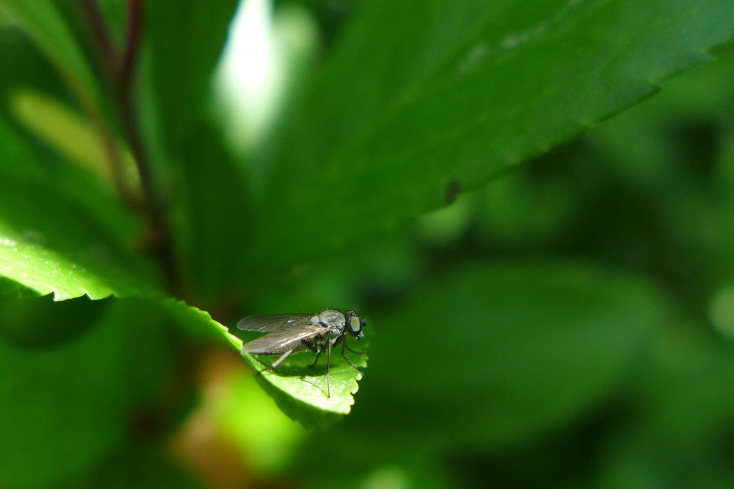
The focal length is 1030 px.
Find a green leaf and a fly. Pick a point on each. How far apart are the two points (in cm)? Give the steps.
Green leaf: at (502, 351), depth ≈ 6.7 cm
Fly: at (303, 335), depth ≈ 5.0 cm
Difference across the image ≈ 1.3 cm
Depth difference = 6.7 - 5.0 = 1.7 cm
Total distance = sqrt(difference across the image^2 + depth difference^2) = sqrt(1.3^2 + 1.7^2) = 2.1 cm
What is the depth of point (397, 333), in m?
0.066
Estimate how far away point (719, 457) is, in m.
0.083
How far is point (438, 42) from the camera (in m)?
0.049
